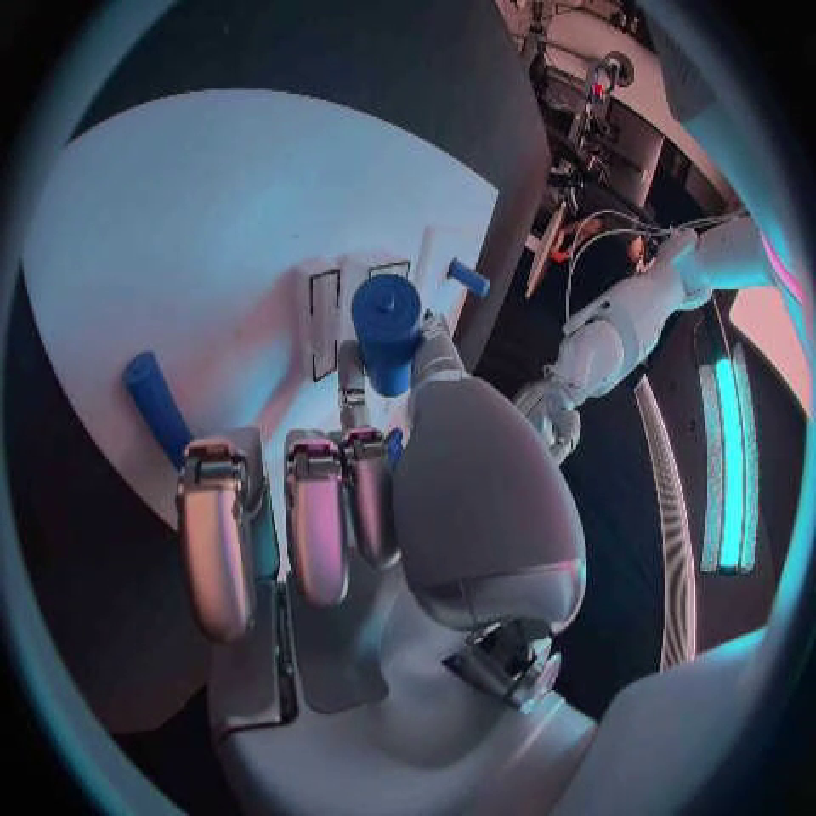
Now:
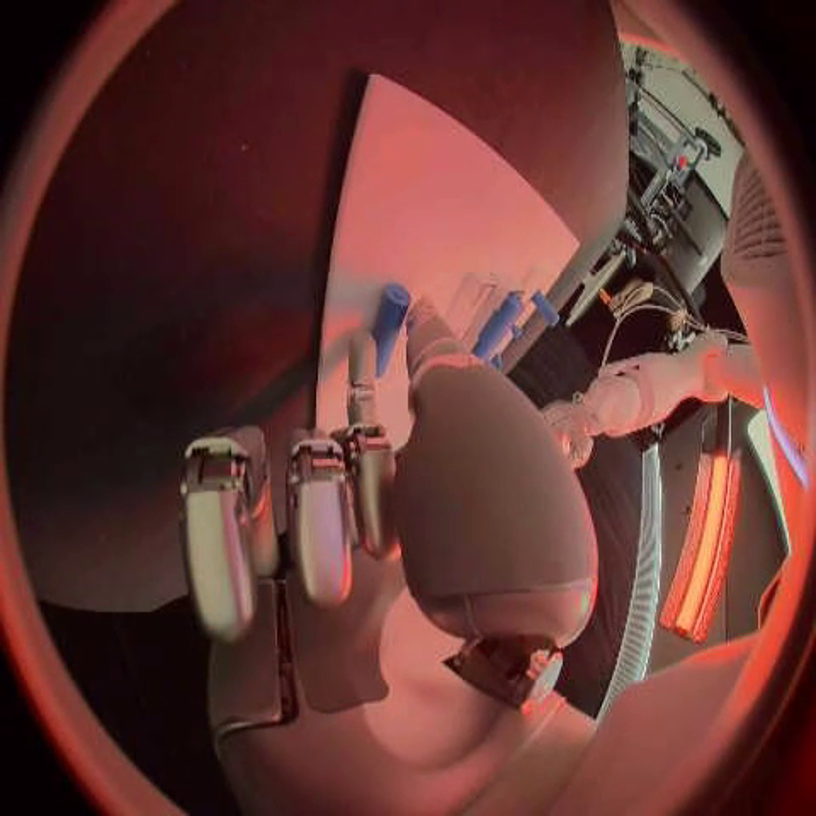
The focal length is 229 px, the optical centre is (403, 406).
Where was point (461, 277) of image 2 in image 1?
[277, 282]
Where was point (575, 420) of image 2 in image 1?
[553, 398]
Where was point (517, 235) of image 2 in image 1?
[363, 185]
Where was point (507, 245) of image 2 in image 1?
[349, 205]
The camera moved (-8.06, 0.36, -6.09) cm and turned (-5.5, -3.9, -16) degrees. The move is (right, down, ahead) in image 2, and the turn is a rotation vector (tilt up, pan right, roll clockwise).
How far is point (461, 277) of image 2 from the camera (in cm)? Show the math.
Match in image 1: (277, 282)
Lens distortion: too large to triangulate
Depth ≈ 15.4 cm
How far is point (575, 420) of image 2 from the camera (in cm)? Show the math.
Match in image 1: (553, 398)
Lens distortion: too large to triangulate
Depth ≈ 37.4 cm
